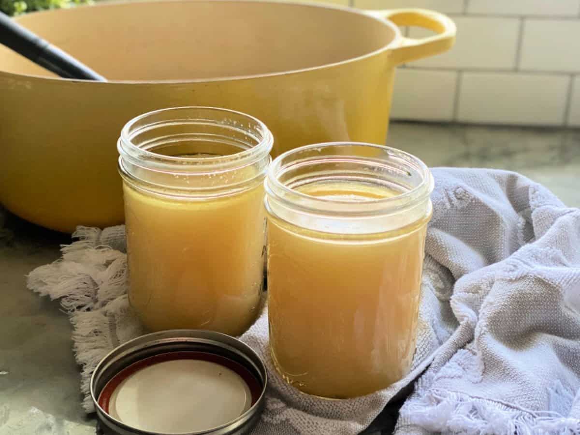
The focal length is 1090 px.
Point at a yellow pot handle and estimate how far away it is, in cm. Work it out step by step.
Location: (423, 43)
Edges: (368, 11), (455, 40)
Apparent size = sqrt((455 - 368)^2 + (40 - 11)^2) = 92 px
True size ≈ 6.3 cm
Depth = focal length * true size / apparent size = 1090 * 6.3 / 92 = 74.6 cm
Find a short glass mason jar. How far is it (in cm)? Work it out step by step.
Location: (344, 264)
Edges: (337, 397), (351, 144)
Apparent size = sqrt((351 - 337)^2 + (397 - 144)^2) = 253 px
True size ≈ 13.5 cm
Depth = focal length * true size / apparent size = 1090 * 13.5 / 253 = 58.2 cm
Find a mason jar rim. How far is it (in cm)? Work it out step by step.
Location: (341, 204)
Edges: (265, 185), (433, 184)
Apparent size = sqrt((433 - 265)^2 + (185 - 184)^2) = 168 px
True size ≈ 8.8 cm
Depth = focal length * true size / apparent size = 1090 * 8.8 / 168 = 57.1 cm
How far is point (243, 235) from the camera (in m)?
0.623
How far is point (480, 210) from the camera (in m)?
0.690
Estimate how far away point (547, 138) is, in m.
0.981
